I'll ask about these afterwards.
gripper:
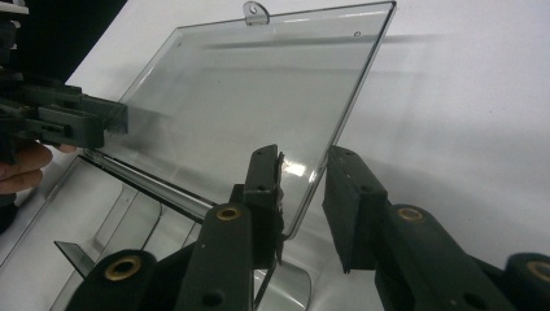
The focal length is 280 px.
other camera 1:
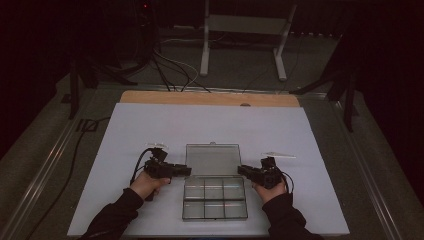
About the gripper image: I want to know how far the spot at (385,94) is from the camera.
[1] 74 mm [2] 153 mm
[2] 153 mm
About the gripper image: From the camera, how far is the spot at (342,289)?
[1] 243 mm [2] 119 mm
[2] 119 mm
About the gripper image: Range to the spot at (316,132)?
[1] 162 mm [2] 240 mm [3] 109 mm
[1] 162 mm
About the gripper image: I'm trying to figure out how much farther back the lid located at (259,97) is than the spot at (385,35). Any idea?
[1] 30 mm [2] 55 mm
[1] 30 mm
